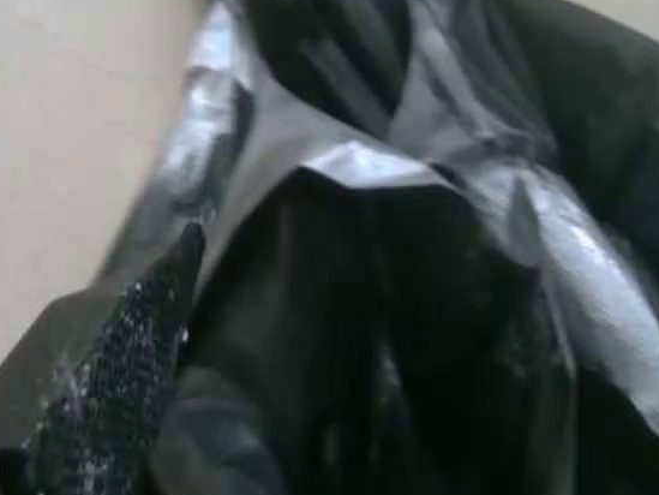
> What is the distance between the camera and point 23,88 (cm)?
24.0cm
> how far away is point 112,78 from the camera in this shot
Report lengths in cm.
25.0cm
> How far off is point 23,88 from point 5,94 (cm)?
0.6cm
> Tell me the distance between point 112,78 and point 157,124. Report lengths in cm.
2.3cm
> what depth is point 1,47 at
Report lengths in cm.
23.7cm
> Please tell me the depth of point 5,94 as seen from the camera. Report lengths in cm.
23.8cm
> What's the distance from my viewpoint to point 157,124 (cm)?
25.9cm
